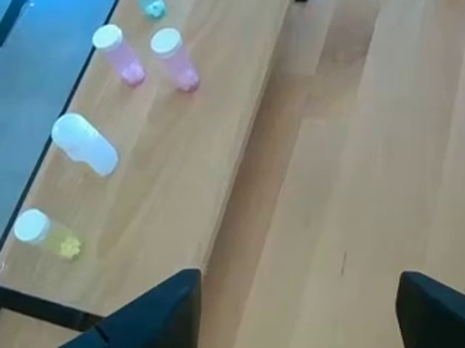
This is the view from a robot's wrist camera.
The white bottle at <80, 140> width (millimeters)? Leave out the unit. 33
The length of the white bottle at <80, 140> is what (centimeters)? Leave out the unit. 6.8
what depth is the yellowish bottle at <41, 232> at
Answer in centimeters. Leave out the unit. 36.7
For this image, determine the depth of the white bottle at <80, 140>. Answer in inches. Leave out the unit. 15.7
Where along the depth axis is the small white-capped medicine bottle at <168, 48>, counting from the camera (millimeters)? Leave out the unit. 398
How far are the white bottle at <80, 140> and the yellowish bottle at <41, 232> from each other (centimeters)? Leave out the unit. 8.5
